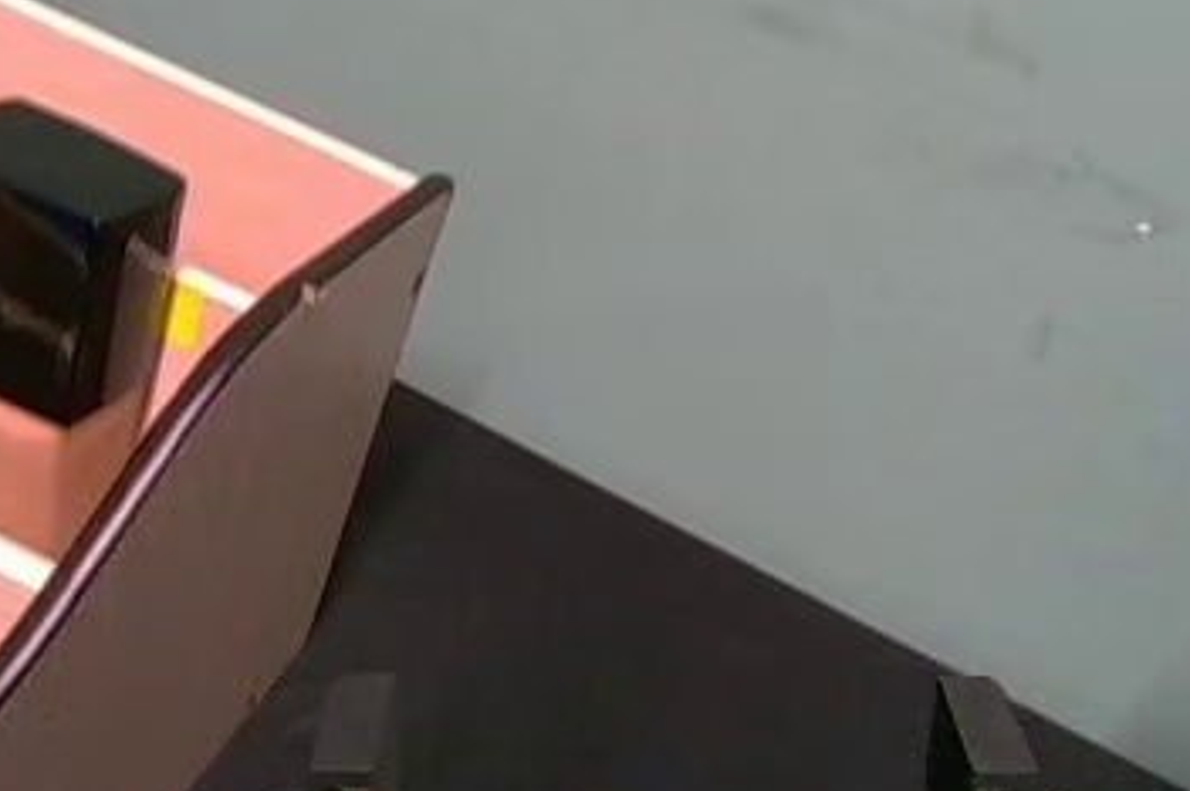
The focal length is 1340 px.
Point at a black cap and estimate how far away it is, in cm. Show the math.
Position in the image: (38, 228)
Opposite edges: (10, 401), (57, 117)
Span in the image = √((57 − 10)² + (401 − 117)²) = 288 px
Actual span ≈ 4.8 cm
Depth = focal length × actual span / span in the image = 1340 × 4.8 / 288 = 22.3 cm
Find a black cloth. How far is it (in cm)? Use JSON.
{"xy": [660, 755], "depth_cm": 35.3}
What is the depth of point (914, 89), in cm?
39.0
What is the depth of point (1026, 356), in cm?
40.7
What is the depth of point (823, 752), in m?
0.374
